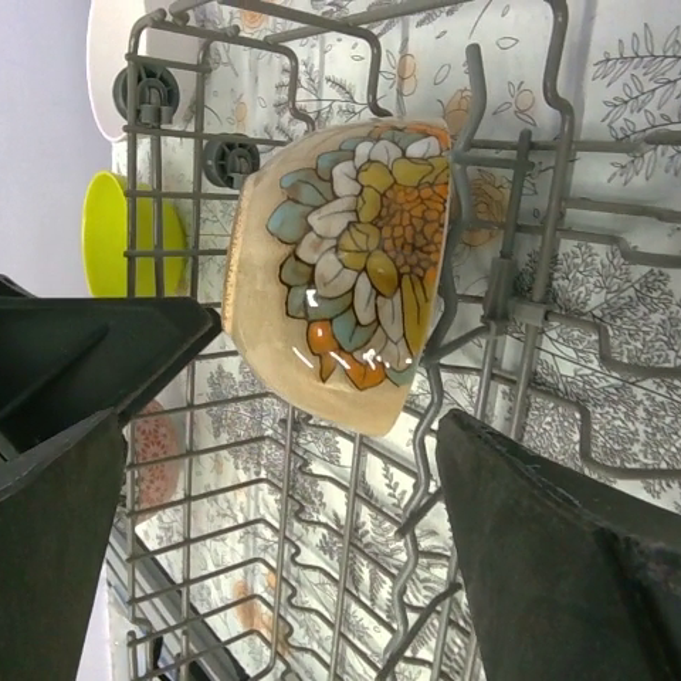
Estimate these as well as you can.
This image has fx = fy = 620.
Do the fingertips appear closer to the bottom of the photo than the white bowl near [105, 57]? yes
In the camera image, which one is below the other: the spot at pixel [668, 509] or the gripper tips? the spot at pixel [668, 509]
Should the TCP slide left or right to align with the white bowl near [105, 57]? left
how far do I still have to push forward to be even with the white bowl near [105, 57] 35.6 centimetres
